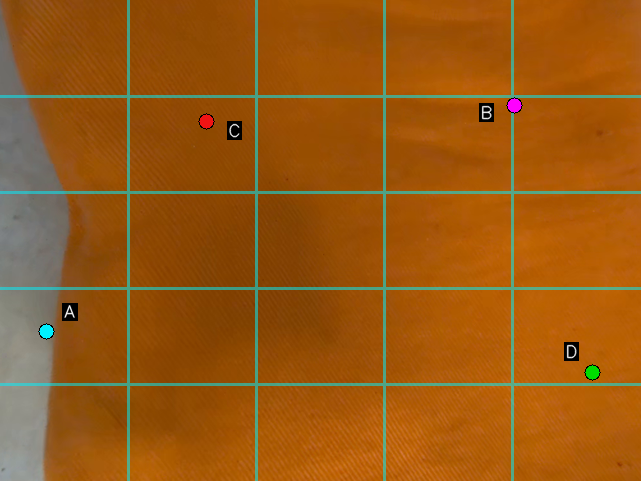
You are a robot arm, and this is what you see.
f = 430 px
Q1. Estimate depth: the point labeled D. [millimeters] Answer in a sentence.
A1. From the lens, the point labeled D is about 139 mm away.

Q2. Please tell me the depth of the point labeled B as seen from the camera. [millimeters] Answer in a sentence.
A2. From the viewpoint of this photo, the point labeled B is 151 mm away.

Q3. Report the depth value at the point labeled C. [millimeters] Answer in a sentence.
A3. Measured from the camera, the point labeled C is 126 mm away.

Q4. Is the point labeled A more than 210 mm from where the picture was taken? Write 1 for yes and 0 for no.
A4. 0

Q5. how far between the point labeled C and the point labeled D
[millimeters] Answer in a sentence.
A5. The point labeled C and the point labeled D are 144 mm apart.

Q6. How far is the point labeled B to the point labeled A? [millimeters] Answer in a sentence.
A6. A straight line from the point labeled B to the point labeled A would be 169 mm long.

